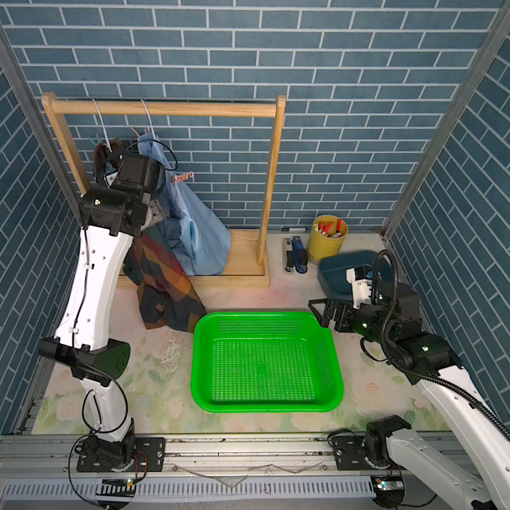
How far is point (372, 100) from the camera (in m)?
0.885
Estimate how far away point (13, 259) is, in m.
0.828
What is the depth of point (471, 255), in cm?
84.9
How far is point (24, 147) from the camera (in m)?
0.880
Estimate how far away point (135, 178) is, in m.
0.516
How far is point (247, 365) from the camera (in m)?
0.897
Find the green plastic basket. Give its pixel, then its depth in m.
(242, 362), 0.899 m
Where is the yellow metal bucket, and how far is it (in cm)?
(329, 230), 109.1 cm
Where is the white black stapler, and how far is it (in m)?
(290, 253), 1.126 m
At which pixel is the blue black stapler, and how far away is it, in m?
(300, 252), 1.130 m
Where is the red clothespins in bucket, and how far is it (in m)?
(326, 230), 1.085 m
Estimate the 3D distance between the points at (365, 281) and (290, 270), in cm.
45.0
